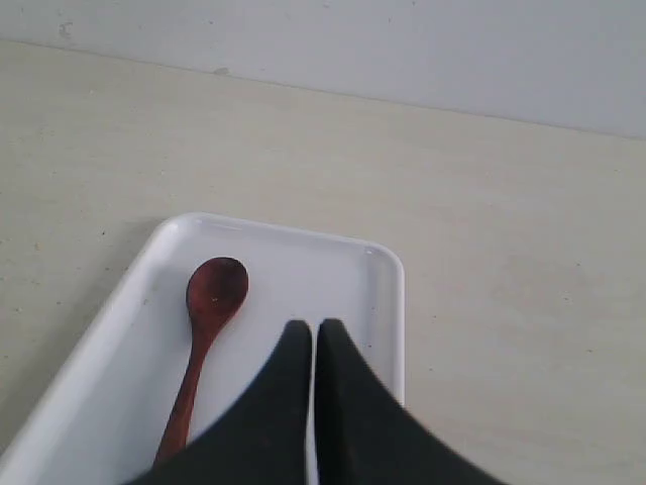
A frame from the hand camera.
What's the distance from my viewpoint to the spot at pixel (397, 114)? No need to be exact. Roughly 63 cm.
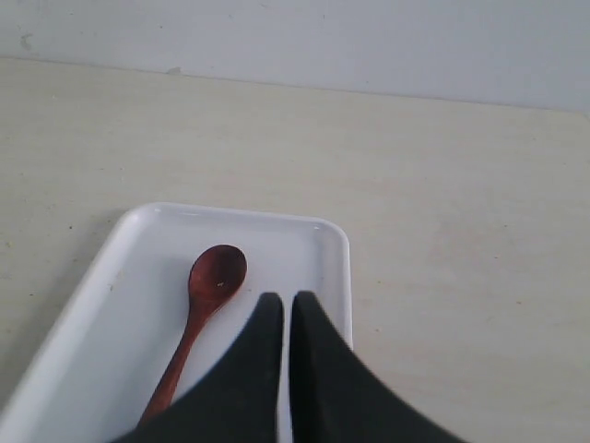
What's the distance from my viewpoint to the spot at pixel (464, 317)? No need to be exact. Roughly 34 cm.
